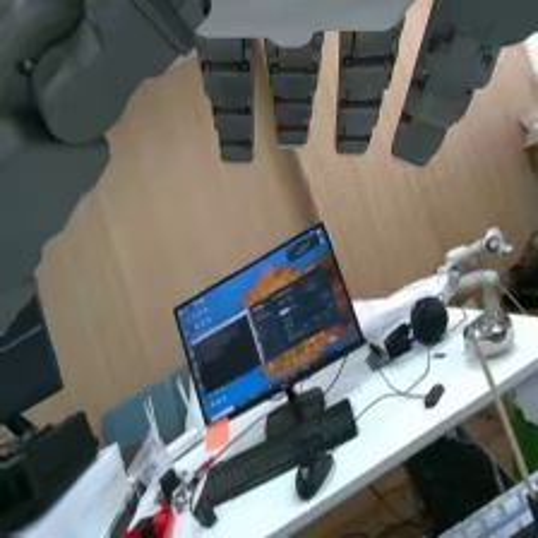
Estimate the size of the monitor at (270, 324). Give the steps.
Actual size ~ 53.4 cm
Opposite edges: (191, 369), (341, 284)
Size in the image = sqrt((341 - 191)**2 + (369 - 284)**2) = 172 px
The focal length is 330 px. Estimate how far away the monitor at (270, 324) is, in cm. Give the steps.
Depth = focal length * actual size / size in the image = 330 * 53.4 / 172 = 102.5 cm
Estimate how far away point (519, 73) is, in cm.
308.7
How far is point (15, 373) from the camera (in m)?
1.02
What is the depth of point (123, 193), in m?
2.75
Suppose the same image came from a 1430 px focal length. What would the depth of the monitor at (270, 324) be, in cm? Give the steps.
Depth = focal length * actual size / size in the image = 1430 * 53.4 / 172 = 444.0 cm
